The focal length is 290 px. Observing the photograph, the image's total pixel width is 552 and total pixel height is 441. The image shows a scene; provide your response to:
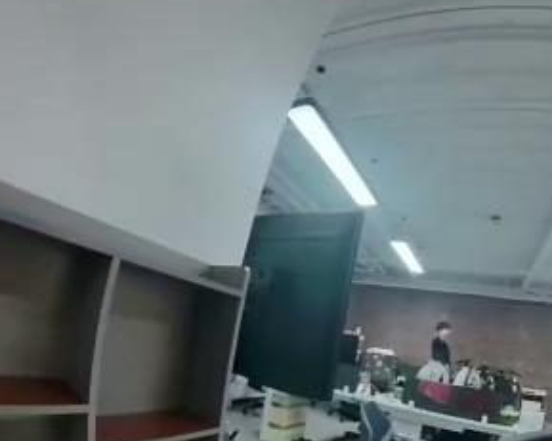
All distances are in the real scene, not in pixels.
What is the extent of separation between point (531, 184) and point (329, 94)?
6.384 feet

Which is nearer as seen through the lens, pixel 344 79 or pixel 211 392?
pixel 211 392

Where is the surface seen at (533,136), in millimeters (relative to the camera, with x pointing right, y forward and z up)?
(1801, 1635, 788)

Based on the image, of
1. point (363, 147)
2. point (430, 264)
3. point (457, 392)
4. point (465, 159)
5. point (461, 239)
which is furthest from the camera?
point (430, 264)

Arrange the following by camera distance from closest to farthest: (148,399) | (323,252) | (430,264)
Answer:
1. (148,399)
2. (323,252)
3. (430,264)

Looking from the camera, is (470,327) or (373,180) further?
(470,327)

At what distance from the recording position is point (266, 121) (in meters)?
0.875

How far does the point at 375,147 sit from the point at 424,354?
125.40 inches

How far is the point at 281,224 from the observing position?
1265 millimetres

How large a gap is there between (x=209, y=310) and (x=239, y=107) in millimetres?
510

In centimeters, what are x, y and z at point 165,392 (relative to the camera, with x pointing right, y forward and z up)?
(-26.0, 56.0, -34.2)

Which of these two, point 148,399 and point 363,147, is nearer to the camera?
point 148,399

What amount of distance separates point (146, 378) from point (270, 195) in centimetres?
345.1

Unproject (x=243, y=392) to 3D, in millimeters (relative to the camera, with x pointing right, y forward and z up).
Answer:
(-634, 3942, -2506)

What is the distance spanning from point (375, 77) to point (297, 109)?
61.7 centimetres

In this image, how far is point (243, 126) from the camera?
2.646ft

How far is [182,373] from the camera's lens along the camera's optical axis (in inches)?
23.41

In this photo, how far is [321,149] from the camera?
82.66 inches

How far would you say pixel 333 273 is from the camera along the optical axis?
102.0 centimetres

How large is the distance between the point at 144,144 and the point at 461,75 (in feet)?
6.113

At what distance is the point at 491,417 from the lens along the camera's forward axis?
133.4 centimetres

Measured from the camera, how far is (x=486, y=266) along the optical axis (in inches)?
129.34

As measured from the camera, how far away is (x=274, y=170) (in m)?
3.142
